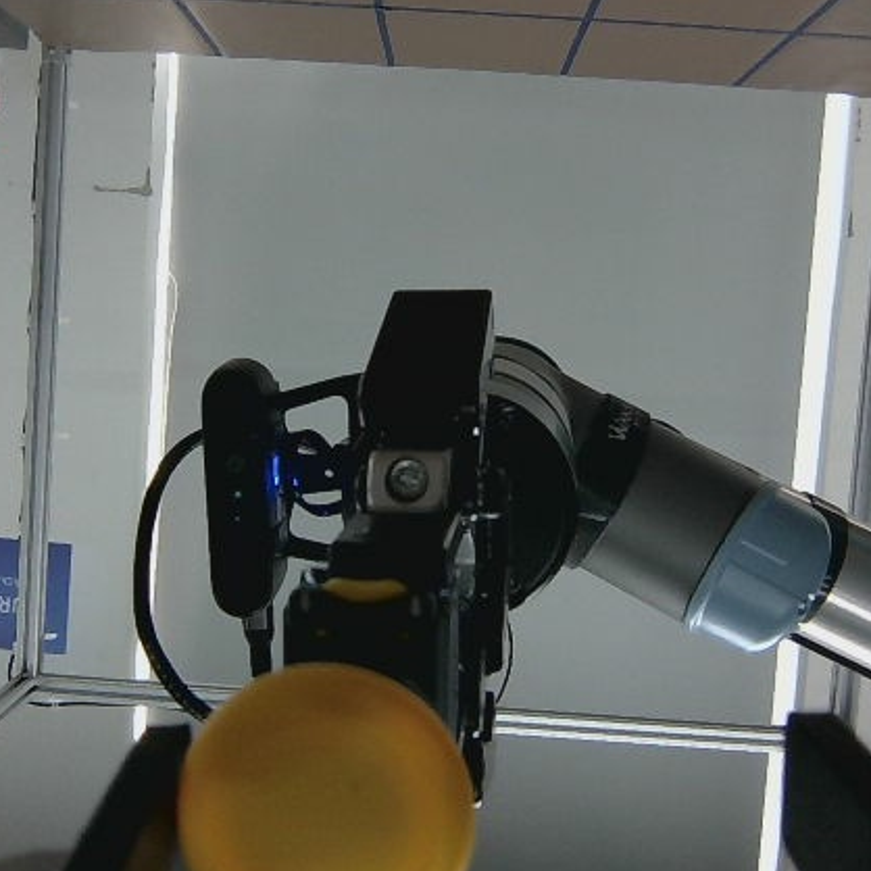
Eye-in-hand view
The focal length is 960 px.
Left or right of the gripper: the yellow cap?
left
